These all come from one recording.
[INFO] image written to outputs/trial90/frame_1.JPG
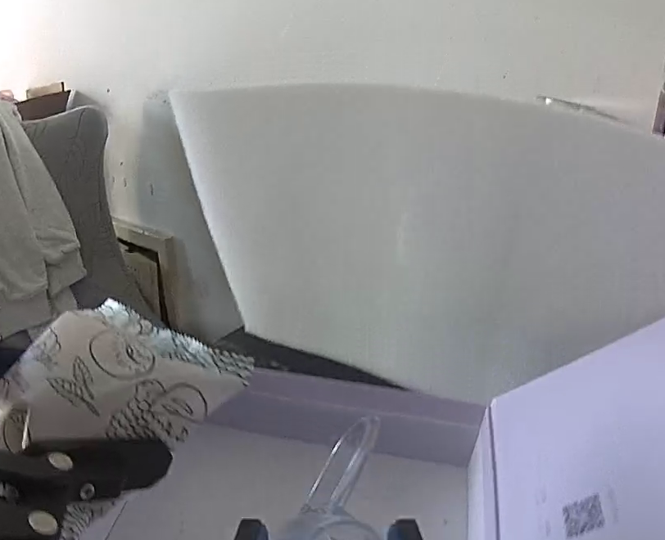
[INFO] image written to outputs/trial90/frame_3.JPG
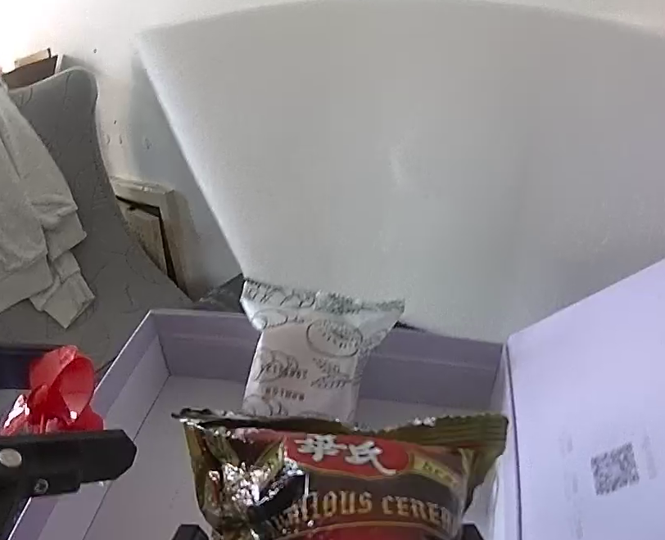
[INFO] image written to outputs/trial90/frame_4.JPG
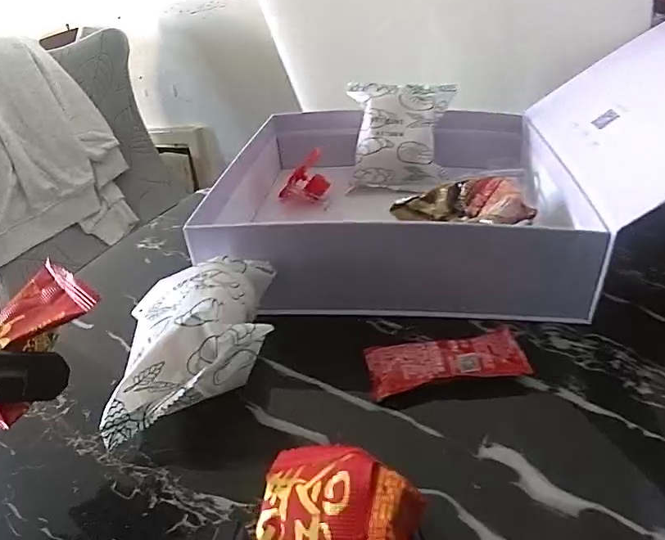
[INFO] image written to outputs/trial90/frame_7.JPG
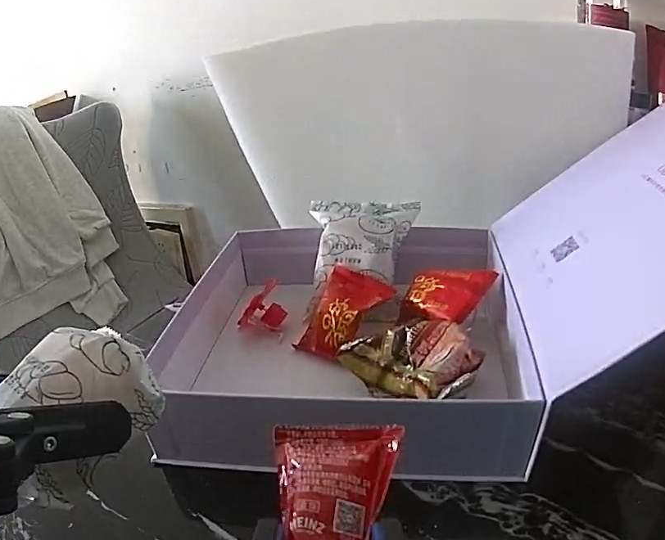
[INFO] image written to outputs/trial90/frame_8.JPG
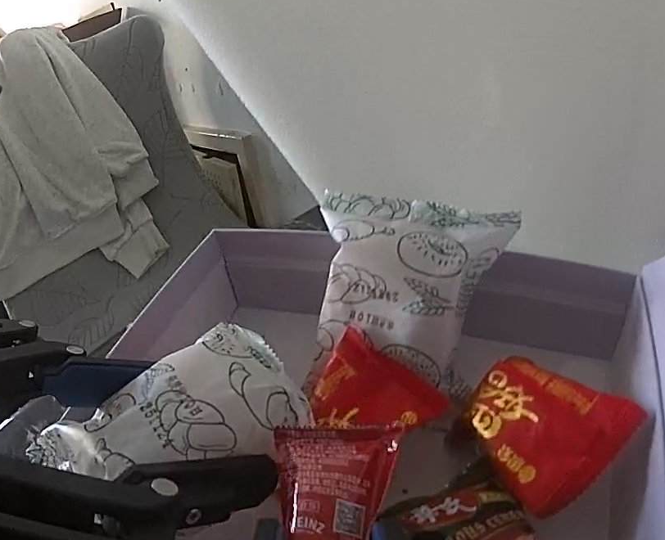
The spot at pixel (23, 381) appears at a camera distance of 147 millimetres.
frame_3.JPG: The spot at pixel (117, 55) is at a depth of 825 millimetres.
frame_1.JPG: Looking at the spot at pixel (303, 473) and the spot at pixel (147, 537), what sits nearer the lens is the spot at pixel (147, 537).
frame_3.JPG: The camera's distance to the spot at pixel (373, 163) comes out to 285 millimetres.
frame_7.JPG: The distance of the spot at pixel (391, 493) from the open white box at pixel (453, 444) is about 44 millimetres.
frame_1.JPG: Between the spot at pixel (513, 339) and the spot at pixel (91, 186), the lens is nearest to the spot at pixel (513, 339).
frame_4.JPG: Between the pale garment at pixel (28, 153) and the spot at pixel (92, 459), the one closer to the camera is the spot at pixel (92, 459).
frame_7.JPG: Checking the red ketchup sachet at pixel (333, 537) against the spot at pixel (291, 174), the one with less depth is the red ketchup sachet at pixel (333, 537).
